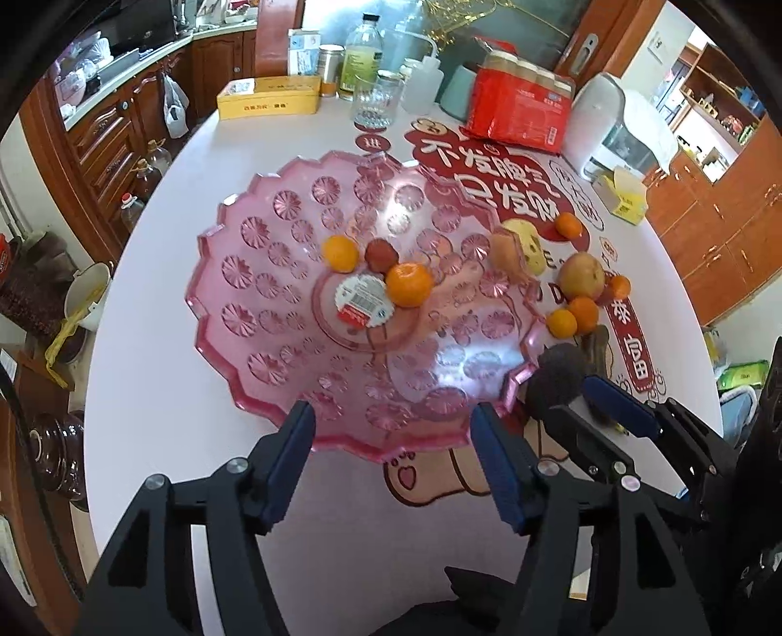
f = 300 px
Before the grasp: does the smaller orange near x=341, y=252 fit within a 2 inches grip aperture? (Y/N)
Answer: Y
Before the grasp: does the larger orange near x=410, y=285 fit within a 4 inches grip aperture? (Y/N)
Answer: Y
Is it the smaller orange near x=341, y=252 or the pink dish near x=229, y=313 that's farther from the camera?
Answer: the smaller orange
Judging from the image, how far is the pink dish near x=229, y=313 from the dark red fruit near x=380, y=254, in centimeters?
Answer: 14.8 centimeters
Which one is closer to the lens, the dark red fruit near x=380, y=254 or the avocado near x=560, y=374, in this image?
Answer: the avocado
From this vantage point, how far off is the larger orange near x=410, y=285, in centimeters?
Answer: 24.4 centimeters
